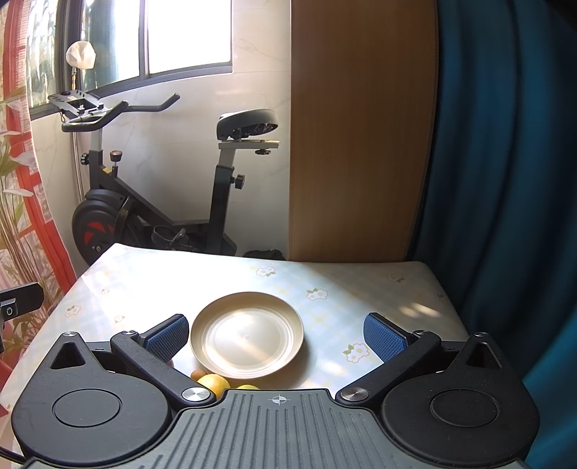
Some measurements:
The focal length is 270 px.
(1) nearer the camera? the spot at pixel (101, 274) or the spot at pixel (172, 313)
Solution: spot at pixel (172, 313)
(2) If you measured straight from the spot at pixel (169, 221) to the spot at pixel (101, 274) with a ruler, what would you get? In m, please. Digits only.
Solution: 0.453
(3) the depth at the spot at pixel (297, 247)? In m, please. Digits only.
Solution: 0.679
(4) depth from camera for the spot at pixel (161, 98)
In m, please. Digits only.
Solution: 1.011
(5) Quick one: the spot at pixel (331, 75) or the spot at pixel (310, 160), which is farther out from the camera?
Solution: spot at pixel (310, 160)
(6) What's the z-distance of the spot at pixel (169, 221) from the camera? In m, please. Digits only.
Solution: 1.026
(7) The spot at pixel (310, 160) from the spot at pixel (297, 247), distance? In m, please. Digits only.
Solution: 0.223
